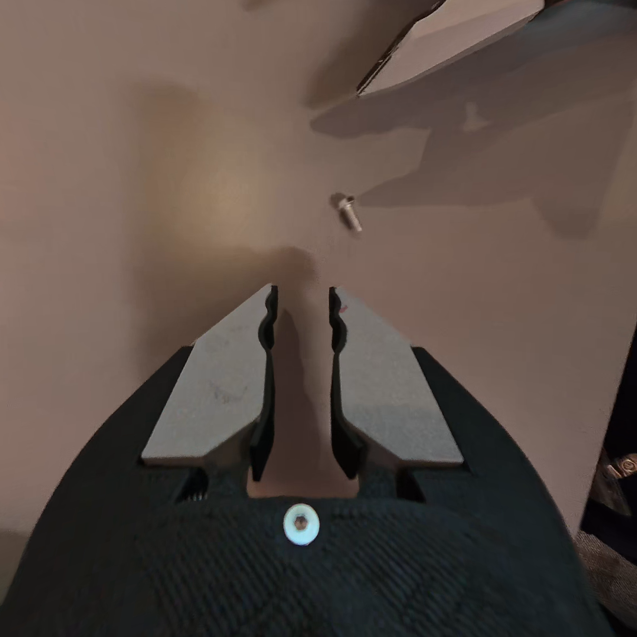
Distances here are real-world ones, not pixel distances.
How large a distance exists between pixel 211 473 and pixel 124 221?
168 millimetres

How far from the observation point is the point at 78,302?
0.546 feet

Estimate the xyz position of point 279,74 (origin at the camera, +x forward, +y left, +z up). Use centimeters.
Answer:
(18.2, 2.5, 15.1)

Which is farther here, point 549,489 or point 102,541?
point 549,489

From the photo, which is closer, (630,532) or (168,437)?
(168,437)

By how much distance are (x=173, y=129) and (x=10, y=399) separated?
0.598ft

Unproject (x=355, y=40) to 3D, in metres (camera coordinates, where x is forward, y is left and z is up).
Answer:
(0.187, -0.022, 0.175)

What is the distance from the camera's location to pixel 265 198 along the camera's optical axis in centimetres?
18.0

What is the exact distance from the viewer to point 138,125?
0.172 m

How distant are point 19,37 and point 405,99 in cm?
23.3

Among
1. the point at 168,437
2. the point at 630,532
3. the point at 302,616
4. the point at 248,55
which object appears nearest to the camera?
the point at 302,616

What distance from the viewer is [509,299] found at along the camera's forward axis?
19.5 centimetres

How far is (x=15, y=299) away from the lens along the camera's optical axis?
163mm

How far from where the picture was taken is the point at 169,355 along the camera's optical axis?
0.564ft

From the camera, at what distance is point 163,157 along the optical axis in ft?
0.569

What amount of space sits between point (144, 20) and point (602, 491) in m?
0.472

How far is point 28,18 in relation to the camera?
16.6 centimetres

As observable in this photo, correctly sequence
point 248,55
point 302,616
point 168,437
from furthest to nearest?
point 248,55, point 168,437, point 302,616

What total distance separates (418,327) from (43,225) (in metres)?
0.230

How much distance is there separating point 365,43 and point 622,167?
0.185 meters

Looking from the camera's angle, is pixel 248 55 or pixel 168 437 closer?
pixel 168 437

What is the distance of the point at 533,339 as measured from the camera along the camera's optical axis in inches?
7.72

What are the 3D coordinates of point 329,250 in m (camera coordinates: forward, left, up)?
(0.184, -0.006, 0.043)
